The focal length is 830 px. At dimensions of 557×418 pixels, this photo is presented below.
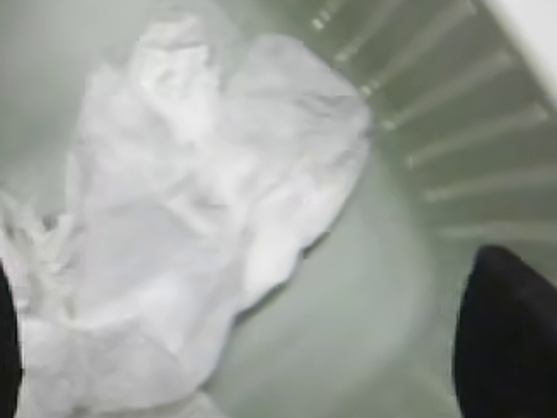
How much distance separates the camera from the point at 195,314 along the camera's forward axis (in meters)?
0.213

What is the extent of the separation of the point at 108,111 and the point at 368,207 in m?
0.074

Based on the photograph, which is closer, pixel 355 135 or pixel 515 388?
pixel 515 388

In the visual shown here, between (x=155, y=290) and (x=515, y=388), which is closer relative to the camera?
(x=515, y=388)

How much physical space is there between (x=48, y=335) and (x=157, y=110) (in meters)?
0.064

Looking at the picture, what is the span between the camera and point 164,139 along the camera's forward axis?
22.1cm

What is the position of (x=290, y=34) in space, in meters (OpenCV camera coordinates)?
(0.003, -0.048, 0.229)

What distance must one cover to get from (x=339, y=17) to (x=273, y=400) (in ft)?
0.329

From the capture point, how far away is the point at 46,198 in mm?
223

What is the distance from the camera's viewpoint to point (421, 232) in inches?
8.72

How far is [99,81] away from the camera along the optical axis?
22.5 cm

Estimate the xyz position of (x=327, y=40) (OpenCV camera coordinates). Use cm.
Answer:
(1.4, -4.7, 22.9)

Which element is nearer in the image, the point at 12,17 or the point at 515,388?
the point at 515,388

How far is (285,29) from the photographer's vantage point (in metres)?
0.230

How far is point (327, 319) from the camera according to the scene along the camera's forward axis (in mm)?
218

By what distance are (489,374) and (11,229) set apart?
149 millimetres

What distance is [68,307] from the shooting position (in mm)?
217

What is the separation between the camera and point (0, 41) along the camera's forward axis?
0.228 metres

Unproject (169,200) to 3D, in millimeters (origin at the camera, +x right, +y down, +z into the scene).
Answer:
(-28, -2, 216)

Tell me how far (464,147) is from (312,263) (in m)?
0.049
